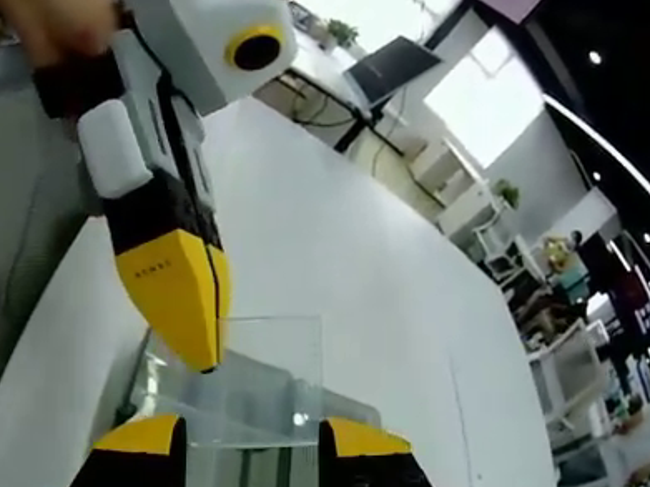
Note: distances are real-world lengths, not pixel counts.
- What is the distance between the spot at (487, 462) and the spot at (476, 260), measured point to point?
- Measured in 3D, the distance from the spot at (487, 462) to the spot at (476, 260) is 129.1 inches.
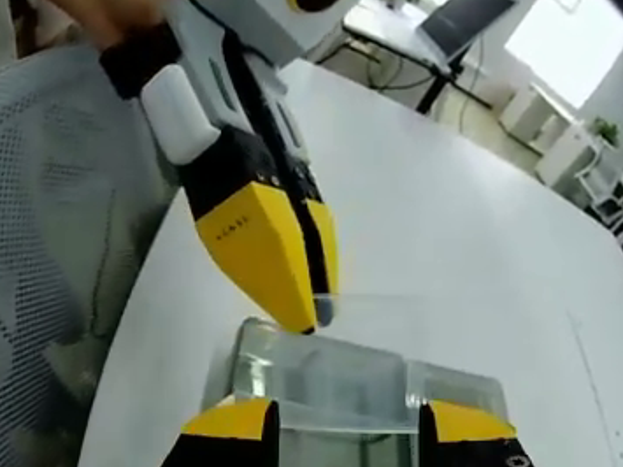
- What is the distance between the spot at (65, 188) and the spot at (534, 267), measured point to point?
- Measured in 3D, the distance from the spot at (65, 188) to the spot at (534, 267) is 24.2 inches.
